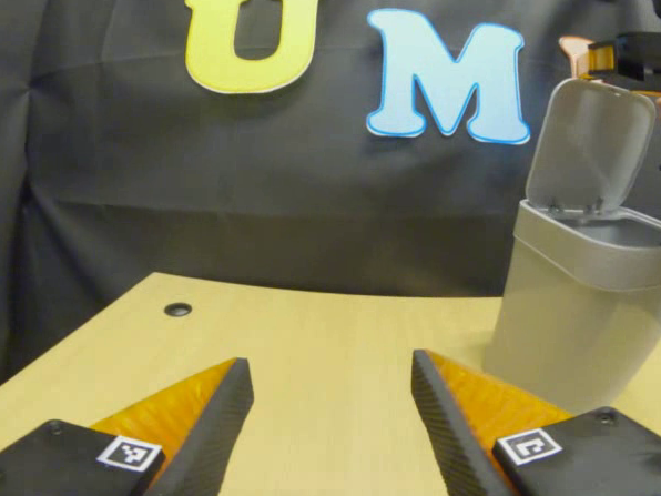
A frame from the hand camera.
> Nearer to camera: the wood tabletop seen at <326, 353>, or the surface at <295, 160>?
the wood tabletop seen at <326, 353>
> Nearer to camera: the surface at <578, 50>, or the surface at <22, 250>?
the surface at <578, 50>
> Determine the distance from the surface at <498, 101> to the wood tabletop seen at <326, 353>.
about 678 mm
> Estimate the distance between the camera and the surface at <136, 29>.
about 591 mm
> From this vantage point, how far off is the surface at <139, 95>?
about 650 mm
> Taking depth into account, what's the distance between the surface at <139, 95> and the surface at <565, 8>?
about 1101 mm
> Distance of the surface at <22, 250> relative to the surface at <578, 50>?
about 1607 mm
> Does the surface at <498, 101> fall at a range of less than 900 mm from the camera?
yes
